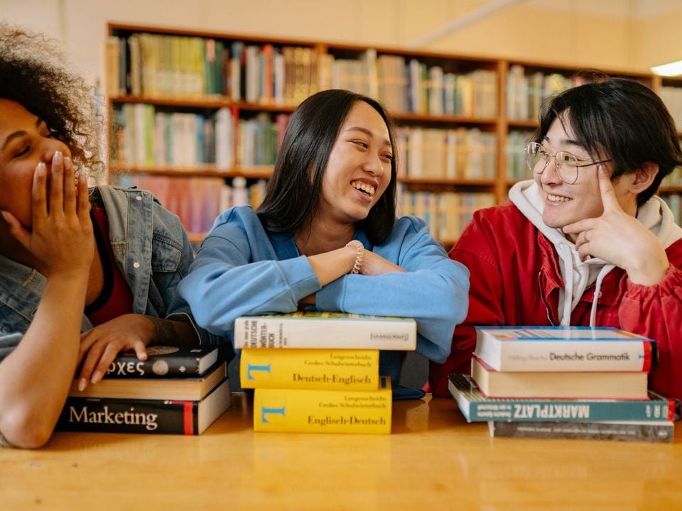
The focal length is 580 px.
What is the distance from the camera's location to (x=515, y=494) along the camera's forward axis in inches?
28.8

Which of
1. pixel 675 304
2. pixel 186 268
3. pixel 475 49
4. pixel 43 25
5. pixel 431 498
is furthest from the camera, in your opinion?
pixel 475 49

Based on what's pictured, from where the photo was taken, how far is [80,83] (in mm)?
1257

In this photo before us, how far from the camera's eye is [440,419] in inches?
39.7

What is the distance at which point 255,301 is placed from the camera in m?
0.94

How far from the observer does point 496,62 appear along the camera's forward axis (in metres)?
3.86

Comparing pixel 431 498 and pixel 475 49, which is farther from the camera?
pixel 475 49

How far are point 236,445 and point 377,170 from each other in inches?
26.1

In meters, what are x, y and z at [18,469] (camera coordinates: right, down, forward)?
(-0.44, 0.29, 0.80)

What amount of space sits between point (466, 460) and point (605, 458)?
21cm

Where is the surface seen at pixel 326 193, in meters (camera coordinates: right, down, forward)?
(-0.03, -0.14, 1.28)

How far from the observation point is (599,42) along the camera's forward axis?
499 centimetres

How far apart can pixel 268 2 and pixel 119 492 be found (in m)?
4.10

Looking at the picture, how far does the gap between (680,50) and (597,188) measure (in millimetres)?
4629

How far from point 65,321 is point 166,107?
9.24ft

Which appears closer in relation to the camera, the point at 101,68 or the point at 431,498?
the point at 431,498

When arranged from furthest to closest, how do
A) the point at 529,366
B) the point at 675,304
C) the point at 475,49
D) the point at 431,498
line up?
the point at 475,49 > the point at 675,304 > the point at 529,366 > the point at 431,498

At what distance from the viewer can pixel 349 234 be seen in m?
1.36

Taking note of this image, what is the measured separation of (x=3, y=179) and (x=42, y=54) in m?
0.36

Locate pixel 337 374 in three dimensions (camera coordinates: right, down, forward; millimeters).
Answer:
(-6, 187, 910)

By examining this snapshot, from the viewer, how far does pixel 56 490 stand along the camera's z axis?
29.0 inches

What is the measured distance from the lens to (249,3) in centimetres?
419

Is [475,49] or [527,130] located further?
[475,49]
